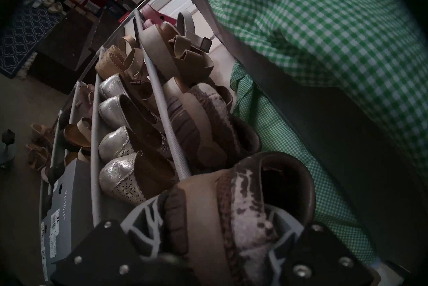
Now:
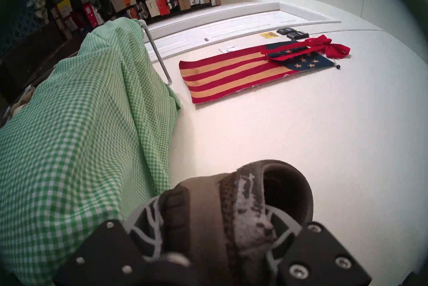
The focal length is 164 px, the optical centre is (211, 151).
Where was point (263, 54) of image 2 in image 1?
out of view
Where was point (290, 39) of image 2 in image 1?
out of view
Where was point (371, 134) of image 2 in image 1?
out of view
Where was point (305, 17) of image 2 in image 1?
out of view
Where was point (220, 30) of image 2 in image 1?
out of view
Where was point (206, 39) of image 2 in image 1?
out of view
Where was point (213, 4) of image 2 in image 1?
out of view
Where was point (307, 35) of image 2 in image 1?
out of view
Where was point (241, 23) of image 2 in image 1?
out of view
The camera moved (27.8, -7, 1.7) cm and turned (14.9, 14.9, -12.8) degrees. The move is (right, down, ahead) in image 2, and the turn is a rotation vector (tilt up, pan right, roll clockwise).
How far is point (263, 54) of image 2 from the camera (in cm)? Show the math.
Same point in image 1: out of view, so can't triangulate
Estimated depth ≈ 80.9 cm
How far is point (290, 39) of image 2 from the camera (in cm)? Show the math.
Same point in image 1: out of view, so can't triangulate
Estimated depth ≈ 91.2 cm
